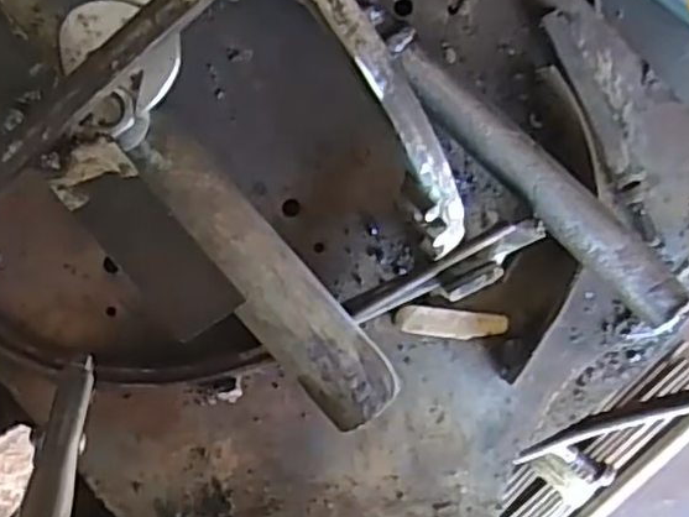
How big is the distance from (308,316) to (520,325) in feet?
0.353

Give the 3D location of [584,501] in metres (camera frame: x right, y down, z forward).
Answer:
(0.194, 0.199, 0.676)

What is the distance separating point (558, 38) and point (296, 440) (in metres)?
0.200

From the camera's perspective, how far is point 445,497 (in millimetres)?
358

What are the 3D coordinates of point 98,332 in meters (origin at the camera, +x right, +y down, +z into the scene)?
(-0.105, 0.031, 0.334)

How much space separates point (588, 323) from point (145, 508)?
209mm

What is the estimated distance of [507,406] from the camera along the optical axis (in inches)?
14.18

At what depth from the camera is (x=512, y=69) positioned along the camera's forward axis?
35.1cm

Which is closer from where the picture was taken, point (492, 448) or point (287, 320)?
point (287, 320)

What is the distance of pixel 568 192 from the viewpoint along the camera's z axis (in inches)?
12.53

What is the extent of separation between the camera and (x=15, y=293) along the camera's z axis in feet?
1.061

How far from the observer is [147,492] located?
0.339 metres

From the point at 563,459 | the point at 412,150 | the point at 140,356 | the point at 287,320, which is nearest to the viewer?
the point at 412,150

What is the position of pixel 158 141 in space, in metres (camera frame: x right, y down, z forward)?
(-0.067, -0.042, 0.285)

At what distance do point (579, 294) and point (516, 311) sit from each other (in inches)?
1.15

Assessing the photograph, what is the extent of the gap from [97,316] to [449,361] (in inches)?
6.03

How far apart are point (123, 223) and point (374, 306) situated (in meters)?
0.123

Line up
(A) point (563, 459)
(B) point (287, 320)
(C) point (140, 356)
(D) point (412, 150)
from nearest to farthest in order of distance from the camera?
(D) point (412, 150), (B) point (287, 320), (C) point (140, 356), (A) point (563, 459)

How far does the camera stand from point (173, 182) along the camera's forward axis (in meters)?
0.286

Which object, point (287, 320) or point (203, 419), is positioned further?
point (203, 419)

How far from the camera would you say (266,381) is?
34.4cm

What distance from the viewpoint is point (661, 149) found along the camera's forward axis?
0.361 metres

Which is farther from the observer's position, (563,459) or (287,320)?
(563,459)
